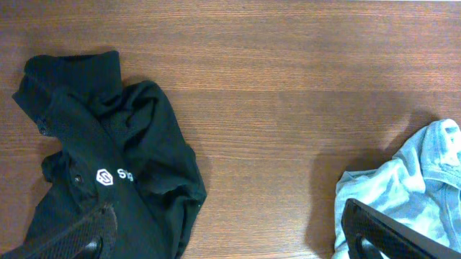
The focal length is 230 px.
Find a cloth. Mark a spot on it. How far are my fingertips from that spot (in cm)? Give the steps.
Where the fingertips would meet: at (228, 212), depth ≈ 9.5 cm
Cloth: at (124, 164), depth ≈ 29.0 cm
Ahead = object depth − fingertip depth = 29.0 − 9.5 = 19.5 cm
Right of the fingertips ≈ -13.2 cm
Down from the fingertips ≈ 0.9 cm
Straight-line distance = √(ahead² + right² + down²) = √(19.5² + (-13.2)² + 0.9²) = 23.6 cm
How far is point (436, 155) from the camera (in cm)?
32.1
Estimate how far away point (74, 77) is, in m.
0.30
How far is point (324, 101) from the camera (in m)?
0.36
